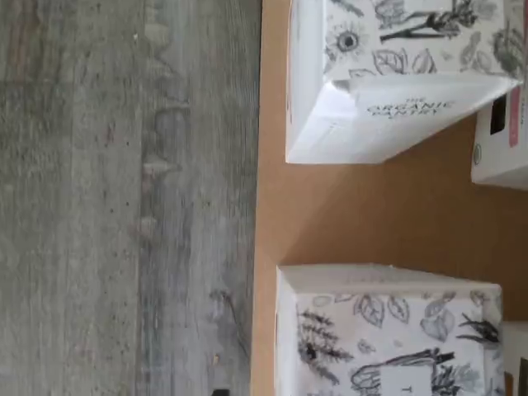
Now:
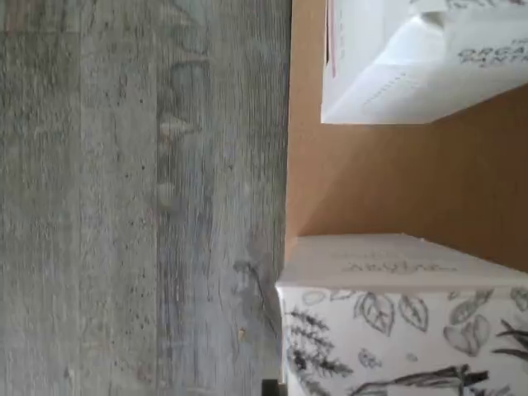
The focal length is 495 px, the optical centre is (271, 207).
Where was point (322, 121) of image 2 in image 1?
[287, 161]
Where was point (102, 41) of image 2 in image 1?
[93, 90]
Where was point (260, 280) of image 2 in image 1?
[234, 307]
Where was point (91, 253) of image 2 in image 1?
[77, 283]
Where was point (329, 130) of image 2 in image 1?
[293, 169]
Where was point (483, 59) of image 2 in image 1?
[389, 113]
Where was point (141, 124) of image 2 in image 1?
[126, 164]
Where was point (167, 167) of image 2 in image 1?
[150, 203]
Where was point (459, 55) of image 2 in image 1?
[368, 110]
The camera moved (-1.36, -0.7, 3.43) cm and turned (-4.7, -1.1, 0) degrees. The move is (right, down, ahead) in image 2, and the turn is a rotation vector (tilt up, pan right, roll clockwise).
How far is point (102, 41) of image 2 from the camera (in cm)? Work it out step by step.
In image 1: (93, 90)
Lens distortion: small
Corrected for the turn = (93, 90) rotated by (4.7, 1.1, 0) degrees = (100, 47)
Shift in y = 47 - 41 = 6 px, too small to triangulate
Depth by eye: about 36.2 cm
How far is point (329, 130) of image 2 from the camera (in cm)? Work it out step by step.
In image 1: (293, 169)
Lens distortion: small
Corrected for the turn = (293, 169) rotated by (4.7, 1.1, 0) degrees = (303, 128)
Shift in x = 303 - 329 = -26 px
Pixels from centre = 303 - 271 = 32 px
Depth = (focal length * move right - pixels from centre * move ahead) / shift = (495 * (-1.36) - 32 * 3.43) / (-26) = (-673.2 - 109.76) / (-26) = -782.96 / (-26) = 30.1 cm
